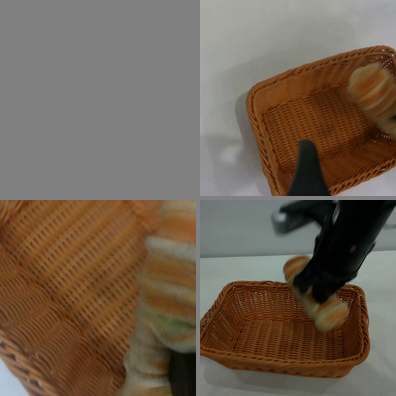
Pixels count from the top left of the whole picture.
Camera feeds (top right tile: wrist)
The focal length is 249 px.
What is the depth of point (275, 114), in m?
0.47
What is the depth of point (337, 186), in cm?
39.6
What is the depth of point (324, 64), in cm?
42.8
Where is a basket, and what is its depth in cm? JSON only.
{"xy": [298, 114], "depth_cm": 48.3}
